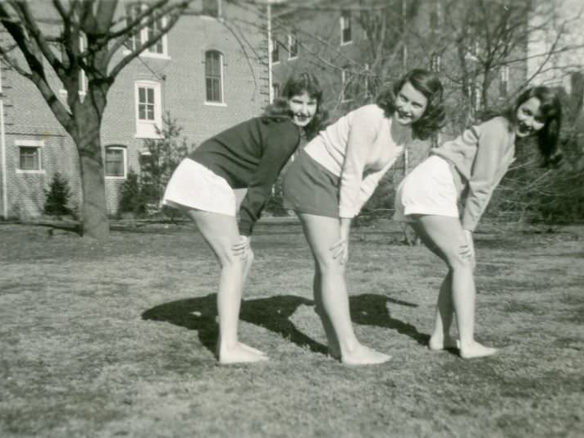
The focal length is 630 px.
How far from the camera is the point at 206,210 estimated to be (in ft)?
11.8

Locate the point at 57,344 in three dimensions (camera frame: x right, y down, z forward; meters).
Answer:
(-1.55, 0.83, 4.14)

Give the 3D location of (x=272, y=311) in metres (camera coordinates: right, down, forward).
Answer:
(-0.16, 0.79, 5.38)

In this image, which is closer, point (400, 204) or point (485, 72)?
point (400, 204)

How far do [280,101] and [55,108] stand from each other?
10.7m

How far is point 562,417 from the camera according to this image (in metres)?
2.76

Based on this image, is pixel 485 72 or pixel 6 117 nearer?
pixel 485 72

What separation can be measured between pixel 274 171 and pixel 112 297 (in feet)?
10.3

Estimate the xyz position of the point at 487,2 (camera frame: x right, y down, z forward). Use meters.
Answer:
(3.11, -3.45, 10.10)

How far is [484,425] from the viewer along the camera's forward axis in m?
2.65

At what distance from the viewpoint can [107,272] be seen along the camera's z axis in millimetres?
7969

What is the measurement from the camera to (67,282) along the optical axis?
23.3ft

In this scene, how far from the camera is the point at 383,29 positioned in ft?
35.6

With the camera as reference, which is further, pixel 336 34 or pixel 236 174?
pixel 336 34

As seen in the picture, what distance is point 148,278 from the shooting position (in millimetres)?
7402

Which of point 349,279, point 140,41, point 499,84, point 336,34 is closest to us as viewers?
point 349,279

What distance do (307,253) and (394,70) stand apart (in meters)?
3.44

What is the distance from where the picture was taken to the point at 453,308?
13.2ft

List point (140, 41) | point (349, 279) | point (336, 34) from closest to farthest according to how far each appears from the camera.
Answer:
point (349, 279) < point (336, 34) < point (140, 41)

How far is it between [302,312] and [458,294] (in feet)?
5.96

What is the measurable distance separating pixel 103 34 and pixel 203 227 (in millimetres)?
6890

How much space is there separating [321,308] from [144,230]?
13141 millimetres

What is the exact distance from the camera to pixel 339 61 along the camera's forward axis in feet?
39.9
